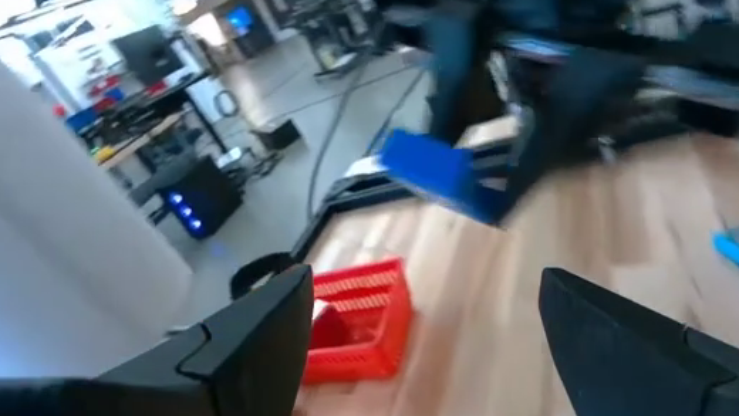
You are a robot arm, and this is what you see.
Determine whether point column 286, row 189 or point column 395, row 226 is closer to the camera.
Should be point column 395, row 226.
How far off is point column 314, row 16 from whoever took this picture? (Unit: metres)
It's roughly 4.50 metres from the lens.
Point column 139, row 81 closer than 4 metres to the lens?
yep
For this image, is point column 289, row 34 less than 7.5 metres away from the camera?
yep
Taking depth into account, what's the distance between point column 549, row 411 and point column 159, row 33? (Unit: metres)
Somewhere around 3.60 metres.
